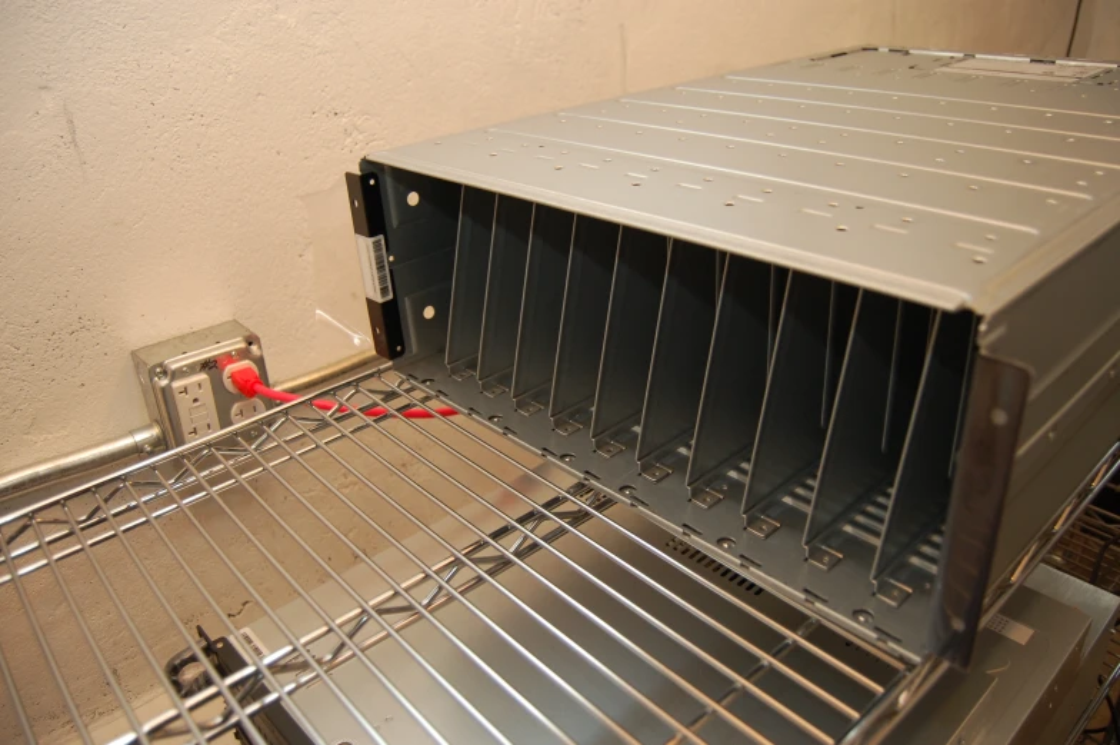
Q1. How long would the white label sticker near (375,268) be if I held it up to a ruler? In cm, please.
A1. about 5.4 cm

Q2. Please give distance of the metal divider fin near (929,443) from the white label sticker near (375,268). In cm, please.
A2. about 46.1 cm

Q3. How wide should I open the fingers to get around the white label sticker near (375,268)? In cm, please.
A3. about 2.2 cm

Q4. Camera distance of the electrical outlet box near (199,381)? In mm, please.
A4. about 1069 mm

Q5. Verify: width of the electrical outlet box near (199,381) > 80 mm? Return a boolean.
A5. true

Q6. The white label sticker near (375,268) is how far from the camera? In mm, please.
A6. about 995 mm

